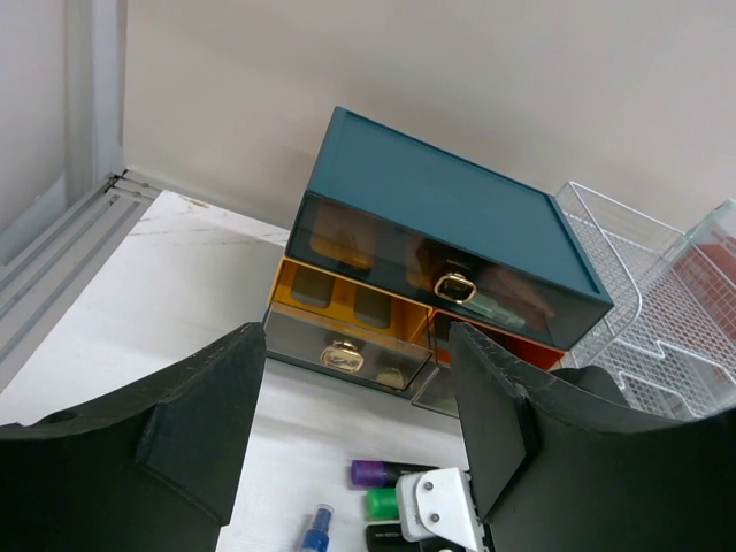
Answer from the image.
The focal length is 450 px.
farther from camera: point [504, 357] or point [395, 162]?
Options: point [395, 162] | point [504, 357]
point [395, 162]
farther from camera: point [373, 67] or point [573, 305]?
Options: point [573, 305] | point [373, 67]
point [373, 67]
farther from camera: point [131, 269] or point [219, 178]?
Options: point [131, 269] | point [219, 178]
point [219, 178]
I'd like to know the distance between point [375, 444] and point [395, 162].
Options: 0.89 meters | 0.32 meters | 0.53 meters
0.32 meters
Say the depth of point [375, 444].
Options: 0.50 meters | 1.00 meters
0.50 meters
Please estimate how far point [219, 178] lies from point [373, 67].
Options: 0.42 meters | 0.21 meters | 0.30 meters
0.30 meters
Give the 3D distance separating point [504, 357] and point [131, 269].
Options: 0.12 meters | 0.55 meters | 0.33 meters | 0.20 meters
0.55 meters
